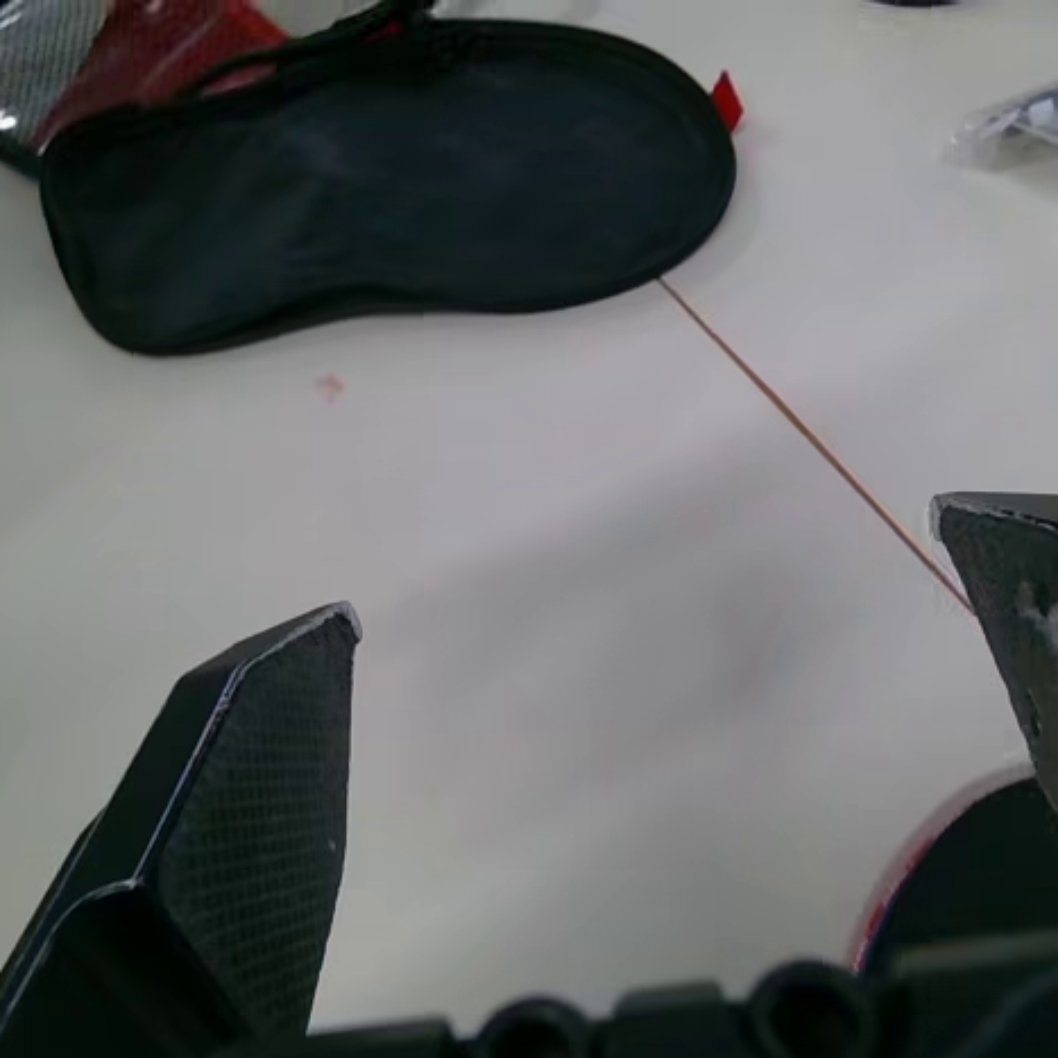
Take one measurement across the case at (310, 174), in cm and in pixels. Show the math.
Physical span ~ 28.1 cm
Edges: (41, 208), (724, 124)
Span in pixels = sqrt((724 - 41)**2 + (208 - 124)**2) = 688 px
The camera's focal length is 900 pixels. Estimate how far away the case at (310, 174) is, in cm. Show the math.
Distance from the camera = focal length * physical span / span in pixels = 900 * 28.1 / 688 = 36.8 cm
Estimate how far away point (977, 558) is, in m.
0.091
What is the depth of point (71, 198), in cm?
32.8
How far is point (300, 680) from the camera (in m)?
0.085
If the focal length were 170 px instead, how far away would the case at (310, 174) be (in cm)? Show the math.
Distance from the camera = focal length * physical span / span in pixels = 170 * 28.1 / 688 = 6.9 cm
